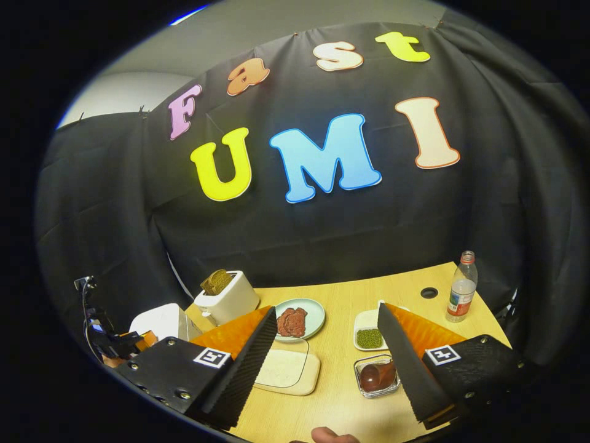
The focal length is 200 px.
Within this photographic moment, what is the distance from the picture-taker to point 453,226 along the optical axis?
537 mm

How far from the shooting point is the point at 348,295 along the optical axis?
0.602 m

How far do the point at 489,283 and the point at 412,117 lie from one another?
2.593ft

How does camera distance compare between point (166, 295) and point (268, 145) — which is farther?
point (166, 295)

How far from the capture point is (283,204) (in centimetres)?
72.4

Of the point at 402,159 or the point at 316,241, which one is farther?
the point at 316,241

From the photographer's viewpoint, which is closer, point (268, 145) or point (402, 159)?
point (402, 159)

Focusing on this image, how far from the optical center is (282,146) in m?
0.669

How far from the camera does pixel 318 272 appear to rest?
0.759m

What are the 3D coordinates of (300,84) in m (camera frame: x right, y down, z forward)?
(-0.008, -0.591, 0.582)

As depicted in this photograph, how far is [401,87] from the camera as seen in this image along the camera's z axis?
466 mm

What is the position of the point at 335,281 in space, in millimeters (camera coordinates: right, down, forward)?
(159, 274, 746)

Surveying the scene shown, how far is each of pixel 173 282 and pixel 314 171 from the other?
3.109ft

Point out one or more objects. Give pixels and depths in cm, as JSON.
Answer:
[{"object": "toaster", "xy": [227, 298], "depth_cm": 54.1}, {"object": "table", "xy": [349, 302], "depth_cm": 56.0}]

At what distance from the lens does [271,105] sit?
63.7 cm

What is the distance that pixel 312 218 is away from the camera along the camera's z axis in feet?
2.309

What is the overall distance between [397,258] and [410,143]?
0.467 meters

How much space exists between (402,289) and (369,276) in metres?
0.184
